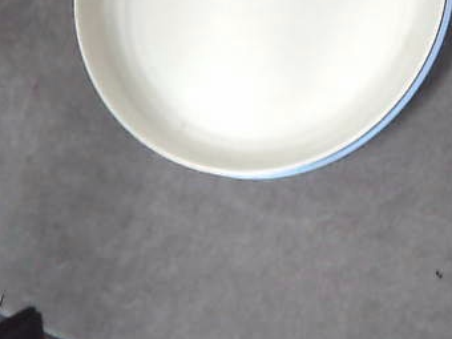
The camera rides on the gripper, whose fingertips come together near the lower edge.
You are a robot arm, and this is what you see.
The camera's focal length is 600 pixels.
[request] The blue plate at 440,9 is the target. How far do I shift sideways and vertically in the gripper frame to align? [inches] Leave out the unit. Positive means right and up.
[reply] (3.5, 1.7)
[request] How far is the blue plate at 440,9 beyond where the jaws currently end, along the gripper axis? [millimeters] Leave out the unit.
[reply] 211
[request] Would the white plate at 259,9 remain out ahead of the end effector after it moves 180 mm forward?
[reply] yes
